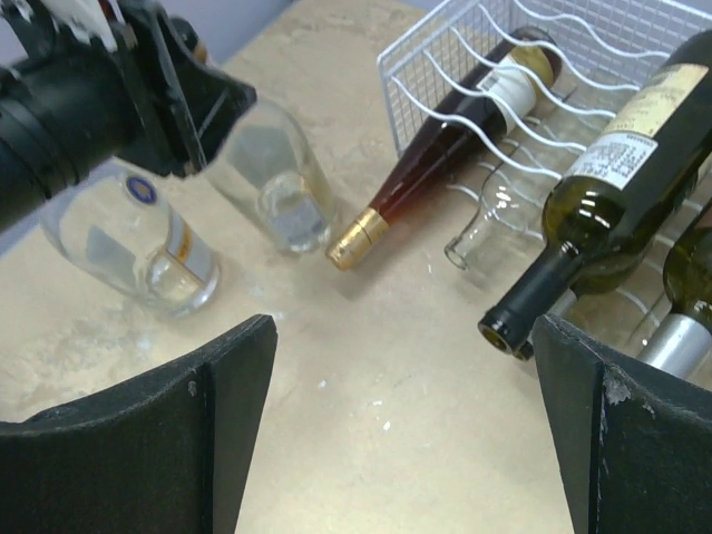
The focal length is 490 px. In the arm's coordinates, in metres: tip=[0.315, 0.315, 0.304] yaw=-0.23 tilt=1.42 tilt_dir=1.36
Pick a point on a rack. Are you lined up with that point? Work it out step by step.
Rack: at (617, 35)
Going straight down, the gripper lands at: (450, 466)
Gap right in the image: about 0.176 m
Gap up in the image: about 0.351 m
Image right, in the arm's axes = (cos(yaw), sin(yaw)) = (cos(-0.23), sin(-0.23)) = (0.974, -0.228)
Image up, in the arm's axes = (-sin(yaw), cos(yaw)) = (0.228, 0.974)
Move = gap right * image right + gap up * image up = 0.176 * (0.974, -0.228) + 0.351 * (0.228, 0.974) = (0.251, 0.302) m
New position = tip + move = (0.315, 0.315) + (0.251, 0.302) = (0.566, 0.617) m
Distance to move = sqrt(0.251^2 + 0.302^2) = 0.393 m
Lined up (within 0.02 m)? 0.393 >= 0.02, so no
